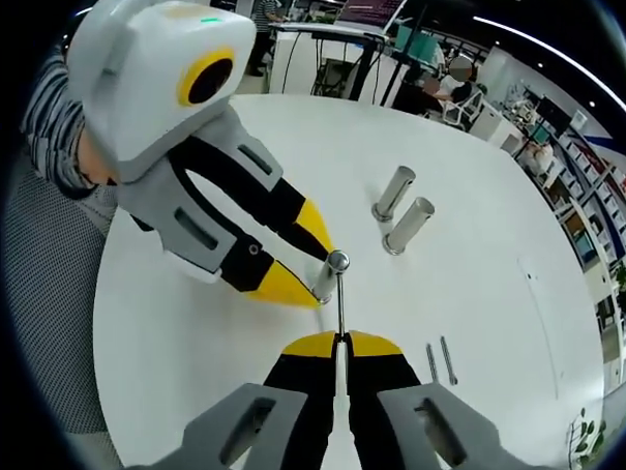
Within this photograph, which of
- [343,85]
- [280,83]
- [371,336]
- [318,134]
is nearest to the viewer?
[371,336]

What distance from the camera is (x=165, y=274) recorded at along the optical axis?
0.16 m

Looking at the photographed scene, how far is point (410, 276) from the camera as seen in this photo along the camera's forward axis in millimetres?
198

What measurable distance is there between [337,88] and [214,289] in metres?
2.56

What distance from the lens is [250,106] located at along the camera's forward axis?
348mm

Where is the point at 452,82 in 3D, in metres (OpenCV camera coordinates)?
(1.412, -1.608, 1.509)

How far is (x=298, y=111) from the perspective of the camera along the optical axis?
358mm

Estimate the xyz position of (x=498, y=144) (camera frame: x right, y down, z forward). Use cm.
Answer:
(269.5, -136.0, 215.0)

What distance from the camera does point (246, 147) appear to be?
0.395 feet

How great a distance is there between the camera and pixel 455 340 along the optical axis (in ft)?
0.54

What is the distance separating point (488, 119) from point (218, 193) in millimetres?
3494

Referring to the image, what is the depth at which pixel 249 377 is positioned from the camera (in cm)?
12.9

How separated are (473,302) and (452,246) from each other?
76mm

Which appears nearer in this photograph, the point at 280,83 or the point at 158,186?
the point at 158,186

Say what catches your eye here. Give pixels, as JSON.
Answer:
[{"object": "thin cotter pin", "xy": [340, 304]}]

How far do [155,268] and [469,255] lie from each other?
351 mm

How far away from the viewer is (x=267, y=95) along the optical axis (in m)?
0.39

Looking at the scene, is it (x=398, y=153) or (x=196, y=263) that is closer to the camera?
(x=196, y=263)
